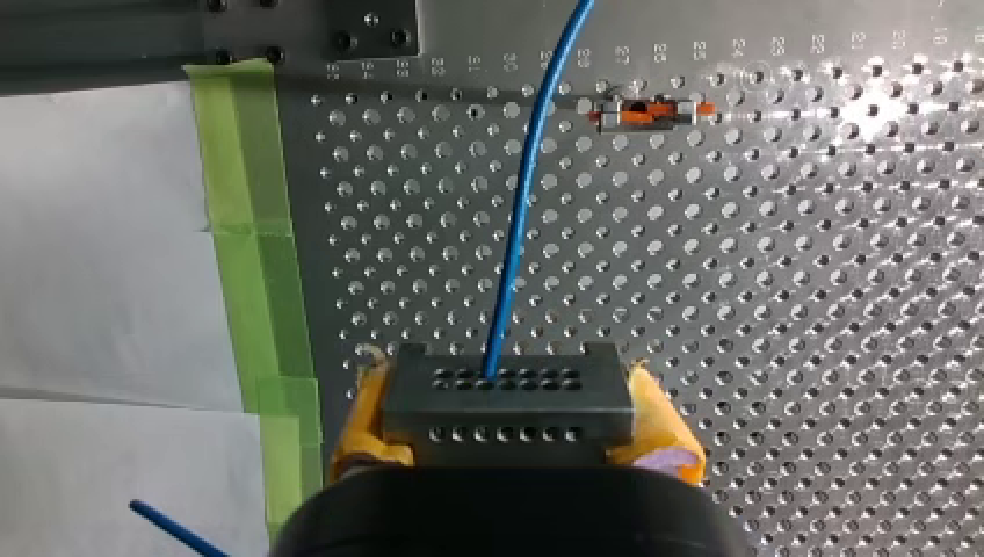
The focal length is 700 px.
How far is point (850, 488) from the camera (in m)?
0.430
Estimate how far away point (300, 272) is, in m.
0.427
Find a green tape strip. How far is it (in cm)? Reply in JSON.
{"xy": [237, 117], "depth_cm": 40.5}
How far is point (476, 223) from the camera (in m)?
0.408
